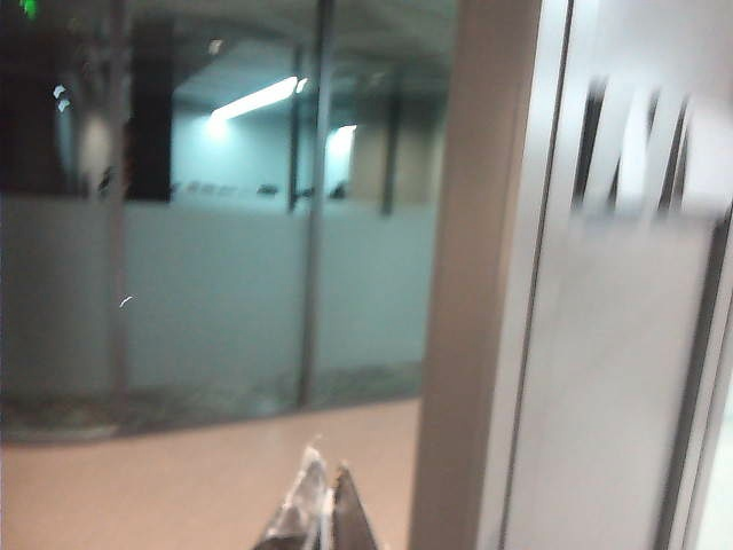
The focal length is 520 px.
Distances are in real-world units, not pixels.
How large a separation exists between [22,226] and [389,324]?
1936 millimetres

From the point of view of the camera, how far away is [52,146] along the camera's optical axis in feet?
7.659

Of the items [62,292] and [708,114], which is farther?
[62,292]

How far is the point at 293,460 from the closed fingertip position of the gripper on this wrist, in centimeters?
252.3

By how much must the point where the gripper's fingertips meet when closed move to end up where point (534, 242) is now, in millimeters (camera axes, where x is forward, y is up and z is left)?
(258, 61, -116)

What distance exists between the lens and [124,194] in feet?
8.045

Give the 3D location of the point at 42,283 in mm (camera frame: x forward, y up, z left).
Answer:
(2284, -32, 1456)

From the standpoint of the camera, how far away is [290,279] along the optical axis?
2814 millimetres

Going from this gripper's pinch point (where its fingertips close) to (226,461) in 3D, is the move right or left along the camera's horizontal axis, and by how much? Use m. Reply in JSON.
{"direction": "left", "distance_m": 0.677}

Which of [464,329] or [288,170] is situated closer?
[464,329]

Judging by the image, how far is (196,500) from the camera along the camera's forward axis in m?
2.079

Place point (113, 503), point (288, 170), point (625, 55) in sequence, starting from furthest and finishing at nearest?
point (288, 170)
point (113, 503)
point (625, 55)

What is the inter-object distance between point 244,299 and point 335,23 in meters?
1.523

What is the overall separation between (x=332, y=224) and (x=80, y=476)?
1665mm

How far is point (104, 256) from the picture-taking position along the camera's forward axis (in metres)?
2.373

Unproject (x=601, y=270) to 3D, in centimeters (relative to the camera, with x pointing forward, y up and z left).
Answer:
(40.3, 0.4, -17.4)

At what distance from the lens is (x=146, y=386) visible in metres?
2.553

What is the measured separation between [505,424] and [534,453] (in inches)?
1.90

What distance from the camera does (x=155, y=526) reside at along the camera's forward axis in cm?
189.8

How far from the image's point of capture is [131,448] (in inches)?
95.01

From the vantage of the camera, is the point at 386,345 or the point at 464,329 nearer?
the point at 464,329

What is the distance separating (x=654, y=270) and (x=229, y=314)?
8.110 feet

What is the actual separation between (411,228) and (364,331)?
2.260ft

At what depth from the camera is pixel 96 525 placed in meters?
1.876

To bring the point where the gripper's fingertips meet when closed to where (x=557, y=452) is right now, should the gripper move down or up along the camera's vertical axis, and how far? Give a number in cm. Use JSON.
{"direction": "down", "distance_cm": 10.4}

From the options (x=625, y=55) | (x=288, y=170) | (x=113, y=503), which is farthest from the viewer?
(x=288, y=170)

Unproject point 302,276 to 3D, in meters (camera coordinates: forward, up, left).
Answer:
(2.852, -0.002, 0.403)
